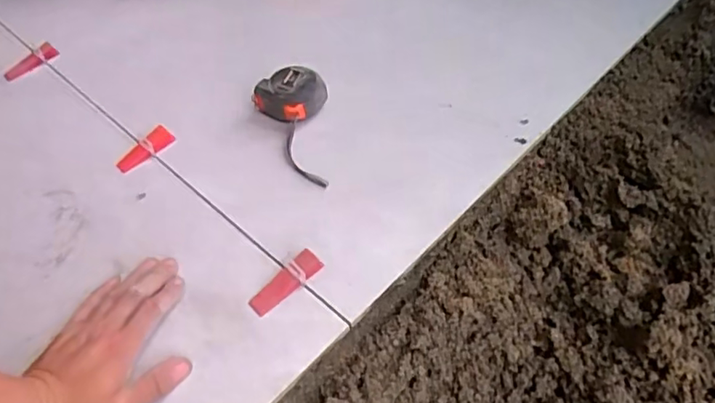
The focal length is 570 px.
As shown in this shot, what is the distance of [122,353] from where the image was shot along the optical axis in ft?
1.522

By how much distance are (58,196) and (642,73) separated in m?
0.668

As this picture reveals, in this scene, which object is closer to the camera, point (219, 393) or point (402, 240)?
point (219, 393)

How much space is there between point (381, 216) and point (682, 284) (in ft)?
0.942

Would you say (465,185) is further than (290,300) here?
Yes

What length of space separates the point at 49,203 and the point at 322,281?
1.042ft

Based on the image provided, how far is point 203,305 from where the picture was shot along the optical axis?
0.526 meters

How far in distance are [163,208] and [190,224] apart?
3.9 centimetres

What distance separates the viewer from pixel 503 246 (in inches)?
23.71

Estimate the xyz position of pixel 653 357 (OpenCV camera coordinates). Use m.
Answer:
(0.262, 0.138, 0.507)

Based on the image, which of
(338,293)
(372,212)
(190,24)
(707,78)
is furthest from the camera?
(190,24)

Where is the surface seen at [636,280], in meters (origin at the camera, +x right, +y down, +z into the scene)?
(0.270, 0.077, 0.557)

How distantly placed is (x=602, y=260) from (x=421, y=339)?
0.681 ft

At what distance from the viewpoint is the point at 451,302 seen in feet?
1.843

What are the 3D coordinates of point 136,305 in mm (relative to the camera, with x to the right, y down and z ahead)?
(-190, 90, 494)

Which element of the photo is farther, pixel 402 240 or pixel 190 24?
pixel 190 24

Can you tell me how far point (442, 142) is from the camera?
62.3 cm

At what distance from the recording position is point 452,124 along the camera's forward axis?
0.639m

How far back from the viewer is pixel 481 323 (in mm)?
568

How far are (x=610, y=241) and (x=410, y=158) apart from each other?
0.736 ft

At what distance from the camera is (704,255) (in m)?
0.538

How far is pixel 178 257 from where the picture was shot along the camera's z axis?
0.557m

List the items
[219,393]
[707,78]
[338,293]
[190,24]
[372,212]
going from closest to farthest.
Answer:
[219,393], [338,293], [372,212], [707,78], [190,24]
